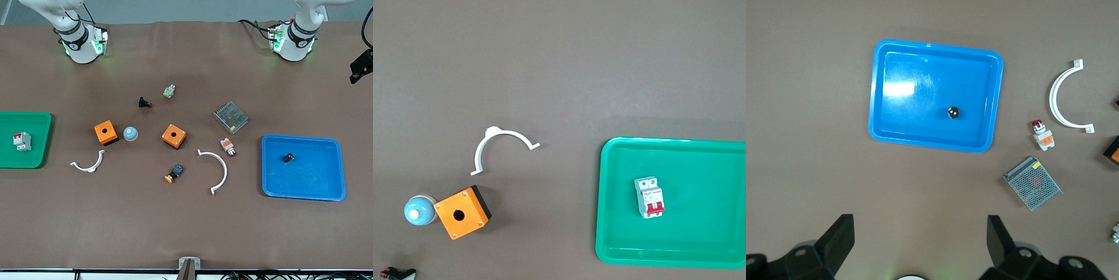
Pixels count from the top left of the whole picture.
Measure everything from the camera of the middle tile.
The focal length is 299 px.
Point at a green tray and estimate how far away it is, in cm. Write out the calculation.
Pixel: (624, 249)
Edge pixels: (679, 267), (684, 140)
Apparent size = √((684 − 679)² + (267 − 140)²) = 127 px
True size ≈ 26.2 cm
Depth = focal length × true size / apparent size = 299 × 26.2 / 127 = 61.7 cm
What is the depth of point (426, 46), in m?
0.575
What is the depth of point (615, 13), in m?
0.561
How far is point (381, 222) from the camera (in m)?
0.637
